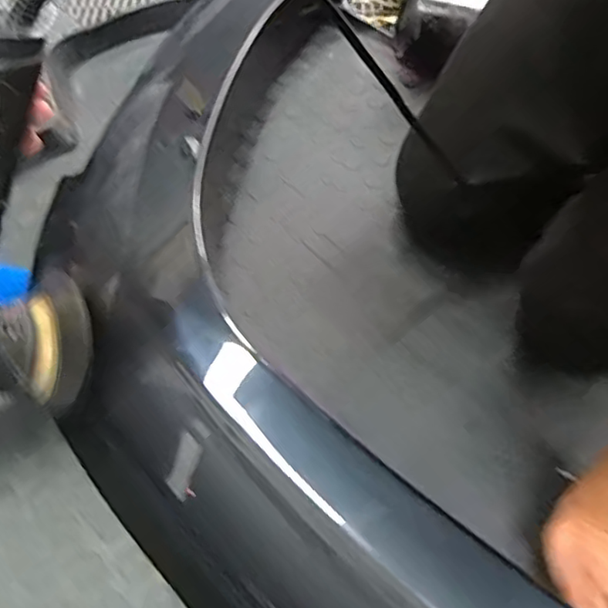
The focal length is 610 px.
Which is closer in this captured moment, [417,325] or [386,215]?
[417,325]

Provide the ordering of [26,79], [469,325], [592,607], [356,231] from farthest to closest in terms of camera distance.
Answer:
[356,231] > [469,325] > [592,607] > [26,79]

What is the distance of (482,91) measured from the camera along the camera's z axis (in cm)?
53.1

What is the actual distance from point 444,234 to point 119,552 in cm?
41.3

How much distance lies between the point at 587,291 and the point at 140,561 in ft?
1.298

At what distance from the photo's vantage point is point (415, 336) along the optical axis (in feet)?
1.894

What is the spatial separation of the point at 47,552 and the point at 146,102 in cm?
47.4

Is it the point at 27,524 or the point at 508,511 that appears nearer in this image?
the point at 27,524

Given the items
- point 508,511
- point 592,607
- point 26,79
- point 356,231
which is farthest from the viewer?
point 356,231

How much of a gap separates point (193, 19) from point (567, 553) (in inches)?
26.24

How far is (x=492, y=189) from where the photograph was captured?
1.792 feet

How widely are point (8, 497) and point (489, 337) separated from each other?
43.7cm

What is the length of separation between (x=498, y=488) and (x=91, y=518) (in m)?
0.335

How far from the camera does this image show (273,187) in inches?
27.17

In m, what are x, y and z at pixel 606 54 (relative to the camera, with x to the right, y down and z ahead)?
(0.222, -0.186, 0.468)

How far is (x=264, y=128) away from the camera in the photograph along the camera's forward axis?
73.5 cm

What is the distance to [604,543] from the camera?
0.445 metres

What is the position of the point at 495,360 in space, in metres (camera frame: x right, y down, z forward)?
(0.171, 0.050, 0.573)

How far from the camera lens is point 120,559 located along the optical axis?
1.496ft

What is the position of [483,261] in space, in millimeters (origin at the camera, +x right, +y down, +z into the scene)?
(176, -44, 625)

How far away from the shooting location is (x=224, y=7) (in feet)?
2.341

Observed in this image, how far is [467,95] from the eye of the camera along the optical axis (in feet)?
1.767

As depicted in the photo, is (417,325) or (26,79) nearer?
(26,79)
